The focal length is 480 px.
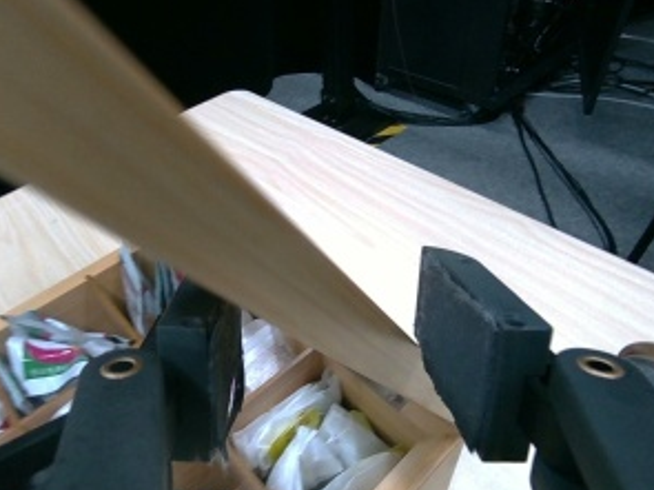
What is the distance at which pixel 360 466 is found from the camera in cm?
21.6

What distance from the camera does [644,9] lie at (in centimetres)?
199.9

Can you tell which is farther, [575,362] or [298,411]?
[298,411]

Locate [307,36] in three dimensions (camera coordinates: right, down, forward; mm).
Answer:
(-72, -730, 1694)

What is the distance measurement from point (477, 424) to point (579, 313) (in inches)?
12.43

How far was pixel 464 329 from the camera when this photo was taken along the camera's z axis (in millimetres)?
81

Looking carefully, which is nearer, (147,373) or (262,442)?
(147,373)

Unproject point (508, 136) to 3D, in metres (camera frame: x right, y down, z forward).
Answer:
(0.612, -0.368, 1.689)

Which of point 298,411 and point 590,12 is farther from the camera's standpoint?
point 590,12

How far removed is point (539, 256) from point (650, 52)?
6.881 ft

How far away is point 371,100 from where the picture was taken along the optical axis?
1.837 metres

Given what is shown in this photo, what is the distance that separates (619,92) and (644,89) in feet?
0.258

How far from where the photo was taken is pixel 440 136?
5.615 feet

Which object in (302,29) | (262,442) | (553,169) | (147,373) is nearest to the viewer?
(147,373)

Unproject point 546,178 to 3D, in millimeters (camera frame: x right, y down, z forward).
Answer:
(658, -200, 1510)

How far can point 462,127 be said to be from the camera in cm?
175.1

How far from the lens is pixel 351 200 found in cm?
45.6

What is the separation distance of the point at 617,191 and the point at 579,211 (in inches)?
6.13

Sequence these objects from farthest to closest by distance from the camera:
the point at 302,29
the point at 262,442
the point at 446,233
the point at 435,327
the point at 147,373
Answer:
1. the point at 302,29
2. the point at 446,233
3. the point at 262,442
4. the point at 435,327
5. the point at 147,373

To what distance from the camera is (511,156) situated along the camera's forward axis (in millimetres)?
1609

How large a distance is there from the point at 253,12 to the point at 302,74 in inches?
21.47

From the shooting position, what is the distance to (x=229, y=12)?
134.8cm

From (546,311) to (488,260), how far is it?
0.059 m
